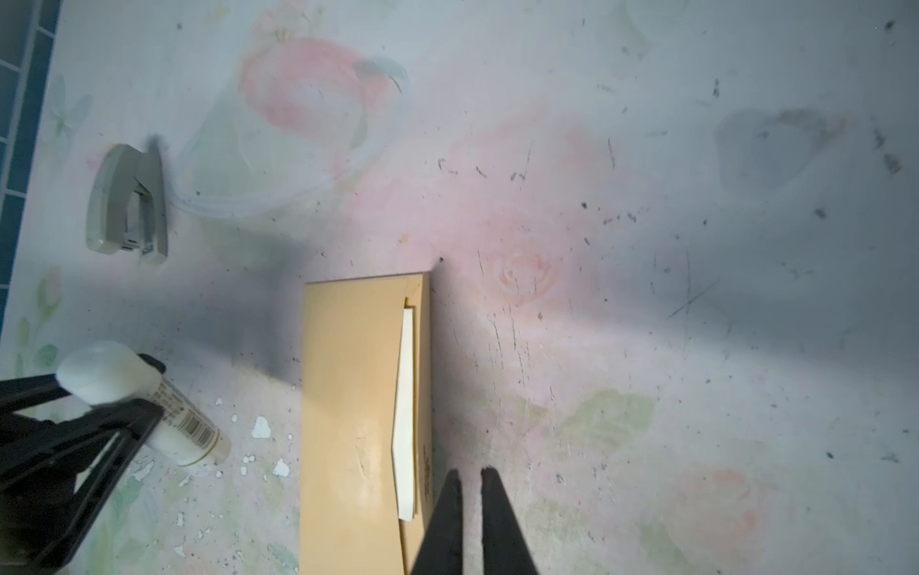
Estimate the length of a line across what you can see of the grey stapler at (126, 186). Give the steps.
Real size ~ 9.7 cm
Opposite edges: (126, 144), (126, 250)
Apparent size = 250 - 144 = 106 px
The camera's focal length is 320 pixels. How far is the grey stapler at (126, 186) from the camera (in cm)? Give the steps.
Depth = focal length * real size / apparent size = 320 * 9.7 / 106 = 29.3 cm
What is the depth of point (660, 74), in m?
0.184
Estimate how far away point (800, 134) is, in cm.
16.1
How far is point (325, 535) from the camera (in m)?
0.238
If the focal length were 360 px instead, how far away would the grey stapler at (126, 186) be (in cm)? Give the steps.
Depth = focal length * real size / apparent size = 360 * 9.7 / 106 = 32.9 cm
